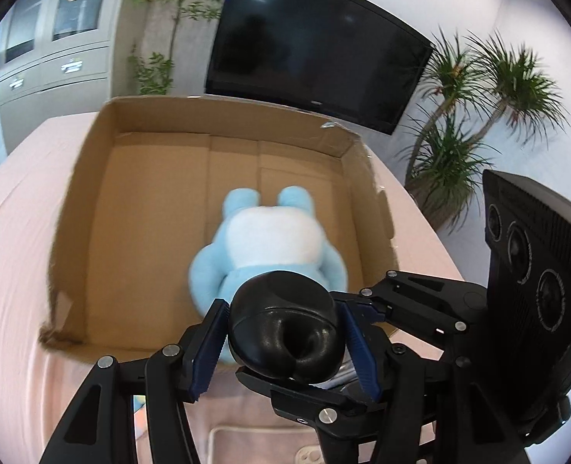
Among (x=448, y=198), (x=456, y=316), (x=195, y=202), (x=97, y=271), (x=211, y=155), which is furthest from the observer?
(x=448, y=198)

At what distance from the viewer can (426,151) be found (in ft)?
3.932

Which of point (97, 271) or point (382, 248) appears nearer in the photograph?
point (97, 271)

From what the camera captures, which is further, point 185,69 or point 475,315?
point 185,69

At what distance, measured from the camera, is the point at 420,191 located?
1220 mm

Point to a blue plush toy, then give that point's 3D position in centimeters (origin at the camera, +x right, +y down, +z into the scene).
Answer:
[273,233], at (-1.2, 0.2, 23.2)

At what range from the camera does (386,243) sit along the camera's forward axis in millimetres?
301

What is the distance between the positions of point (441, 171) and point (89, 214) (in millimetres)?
1398

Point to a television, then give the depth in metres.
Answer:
(316, 52), 0.802 metres

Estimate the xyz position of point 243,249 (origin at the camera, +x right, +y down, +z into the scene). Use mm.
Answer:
(-41, 17, 228)

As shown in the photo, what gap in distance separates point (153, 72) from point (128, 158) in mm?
962

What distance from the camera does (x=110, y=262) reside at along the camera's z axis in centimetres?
22.9

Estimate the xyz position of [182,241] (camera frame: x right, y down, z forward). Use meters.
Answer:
(-0.129, 0.012, 0.275)

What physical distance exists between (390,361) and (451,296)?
6.4cm

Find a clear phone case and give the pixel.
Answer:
(266,456)

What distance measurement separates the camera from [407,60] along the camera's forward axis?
2.708ft

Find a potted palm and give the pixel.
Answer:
[477, 110]

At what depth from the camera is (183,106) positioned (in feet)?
0.950

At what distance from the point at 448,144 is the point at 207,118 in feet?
3.995

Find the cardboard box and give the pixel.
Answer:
(69, 252)

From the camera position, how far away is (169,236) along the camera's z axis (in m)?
0.271

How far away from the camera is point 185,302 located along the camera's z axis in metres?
0.249
